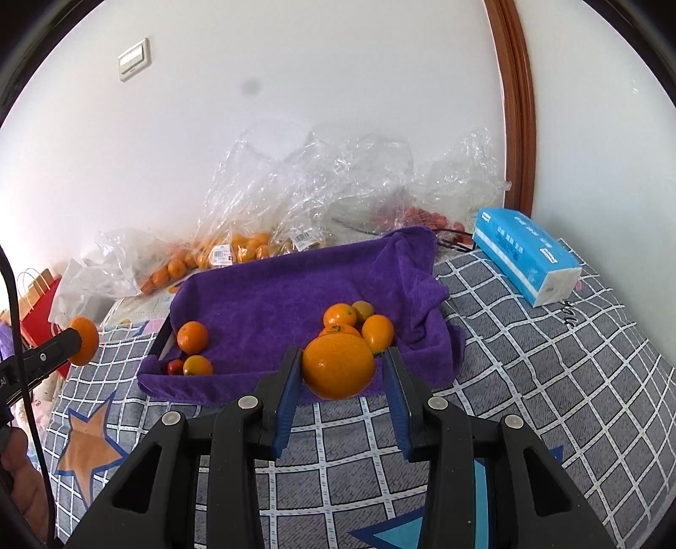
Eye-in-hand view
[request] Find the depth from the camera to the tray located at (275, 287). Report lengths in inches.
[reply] 14 in from the camera.
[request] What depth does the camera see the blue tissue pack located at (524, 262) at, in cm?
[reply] 25 cm.
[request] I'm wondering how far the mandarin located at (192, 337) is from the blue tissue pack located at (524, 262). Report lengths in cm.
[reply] 40 cm
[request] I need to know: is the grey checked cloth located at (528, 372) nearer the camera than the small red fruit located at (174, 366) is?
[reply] yes
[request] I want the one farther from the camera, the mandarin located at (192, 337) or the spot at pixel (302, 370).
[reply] I'd go with the mandarin located at (192, 337).
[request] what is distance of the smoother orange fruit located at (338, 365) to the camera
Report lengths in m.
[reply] About 0.10 m.
